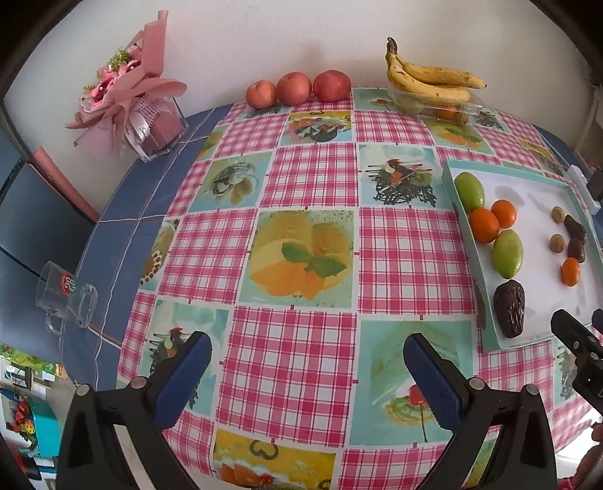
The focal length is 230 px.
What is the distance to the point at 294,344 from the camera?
20.3cm

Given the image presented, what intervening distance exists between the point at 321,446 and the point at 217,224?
27.9 cm

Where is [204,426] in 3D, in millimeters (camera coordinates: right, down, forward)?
(-101, 161, 174)

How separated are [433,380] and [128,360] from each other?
0.328m

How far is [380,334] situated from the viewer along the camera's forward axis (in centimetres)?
19.3

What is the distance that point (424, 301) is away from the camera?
0.198 meters

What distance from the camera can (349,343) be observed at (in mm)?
194

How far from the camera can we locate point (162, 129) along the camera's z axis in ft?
1.261

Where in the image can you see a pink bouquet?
(128,98)

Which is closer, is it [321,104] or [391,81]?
[391,81]

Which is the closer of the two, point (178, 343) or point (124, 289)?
point (178, 343)

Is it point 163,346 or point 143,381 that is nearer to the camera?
point 143,381

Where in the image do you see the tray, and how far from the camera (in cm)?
[486, 332], 15.6 cm

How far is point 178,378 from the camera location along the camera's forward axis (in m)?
0.070

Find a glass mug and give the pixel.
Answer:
(66, 298)

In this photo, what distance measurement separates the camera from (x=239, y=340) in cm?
21.3

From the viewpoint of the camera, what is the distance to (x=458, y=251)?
212 millimetres

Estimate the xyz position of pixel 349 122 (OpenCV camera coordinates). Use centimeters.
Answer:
(7.5, -24.2, 33.3)

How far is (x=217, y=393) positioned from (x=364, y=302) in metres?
0.169

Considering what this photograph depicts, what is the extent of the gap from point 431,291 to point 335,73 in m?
0.434
